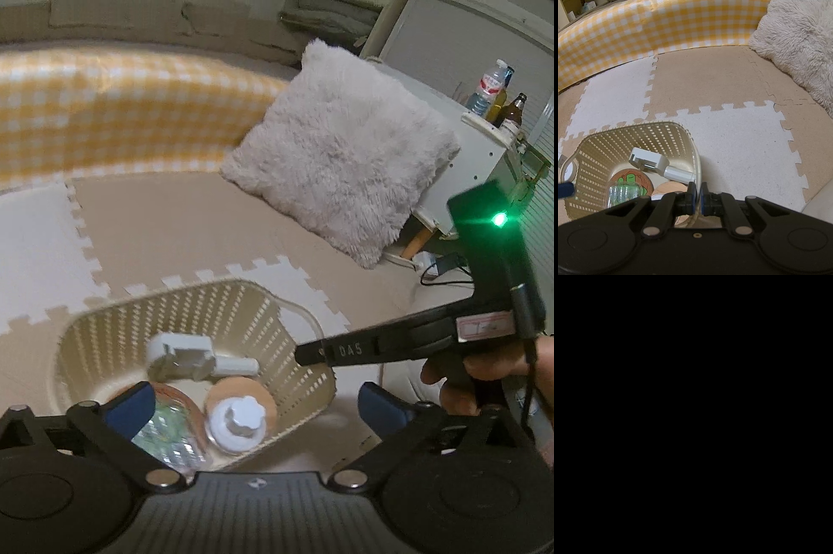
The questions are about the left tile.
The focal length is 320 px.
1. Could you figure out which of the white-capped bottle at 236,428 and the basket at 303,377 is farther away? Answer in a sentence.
The basket is further away.
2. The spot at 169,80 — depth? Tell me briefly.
Depth: 422 millimeters.
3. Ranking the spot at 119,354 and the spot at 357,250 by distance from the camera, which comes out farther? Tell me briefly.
Probably the spot at 357,250.
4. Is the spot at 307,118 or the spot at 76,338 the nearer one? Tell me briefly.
Closer: the spot at 76,338
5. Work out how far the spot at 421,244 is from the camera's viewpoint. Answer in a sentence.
It's roughly 688 millimeters from the lens.
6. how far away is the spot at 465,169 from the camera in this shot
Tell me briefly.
543 millimeters.
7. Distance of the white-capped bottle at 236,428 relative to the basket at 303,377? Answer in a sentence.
It's about 73 millimeters.
